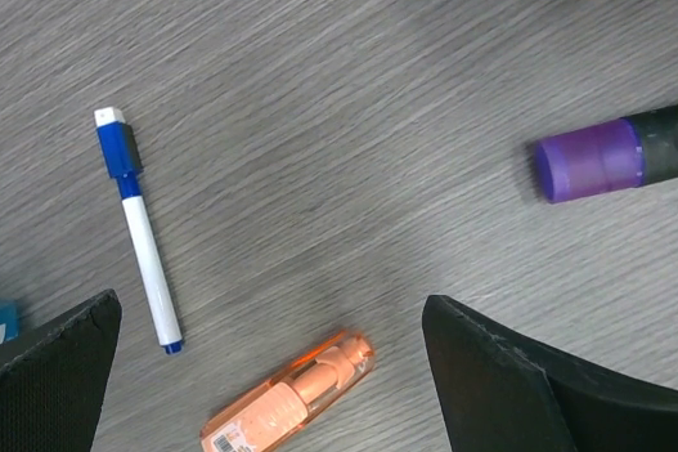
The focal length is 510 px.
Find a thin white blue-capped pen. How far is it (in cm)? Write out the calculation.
Position in the image: (120, 148)
Edge pixels: (107, 108), (177, 352)
Span in pixels = √((177 - 107)² + (352 - 108)²) = 254 px
Real span ≈ 11.0 cm
Distance = focal length × real span / span in pixels = 510 × 11.0 / 254 = 22.1 cm
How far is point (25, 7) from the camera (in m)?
0.23
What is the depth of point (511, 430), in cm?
9.7
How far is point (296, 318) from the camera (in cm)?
22.1
